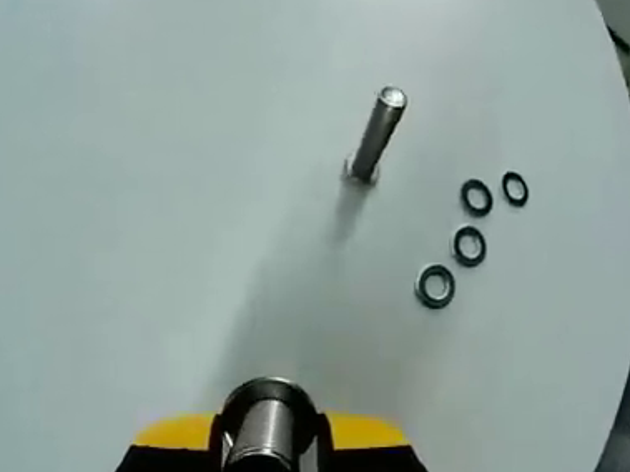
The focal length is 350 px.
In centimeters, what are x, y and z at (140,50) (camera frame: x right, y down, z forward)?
(-9.9, -11.4, 17.1)

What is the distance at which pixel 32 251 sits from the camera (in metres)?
0.139

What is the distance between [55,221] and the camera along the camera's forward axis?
5.67 inches

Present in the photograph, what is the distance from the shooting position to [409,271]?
15.1cm

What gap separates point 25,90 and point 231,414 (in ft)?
0.780

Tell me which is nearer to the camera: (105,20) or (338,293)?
(338,293)

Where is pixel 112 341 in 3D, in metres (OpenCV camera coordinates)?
(-0.090, 0.047, 0.134)

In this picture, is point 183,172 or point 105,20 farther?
point 105,20

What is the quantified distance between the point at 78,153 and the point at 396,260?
0.555 ft

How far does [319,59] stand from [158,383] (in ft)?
0.591

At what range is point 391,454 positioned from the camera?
0.246 ft

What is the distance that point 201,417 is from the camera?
0.295 ft

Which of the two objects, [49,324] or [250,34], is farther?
[250,34]

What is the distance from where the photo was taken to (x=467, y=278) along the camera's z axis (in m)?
0.153

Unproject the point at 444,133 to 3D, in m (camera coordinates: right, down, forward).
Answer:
(0.068, -0.053, 0.169)

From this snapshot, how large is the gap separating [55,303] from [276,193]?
12.1cm

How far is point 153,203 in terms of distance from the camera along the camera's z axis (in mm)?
150

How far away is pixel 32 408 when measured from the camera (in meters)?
0.120

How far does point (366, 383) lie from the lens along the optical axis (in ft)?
0.457

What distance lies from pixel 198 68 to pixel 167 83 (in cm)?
1.9
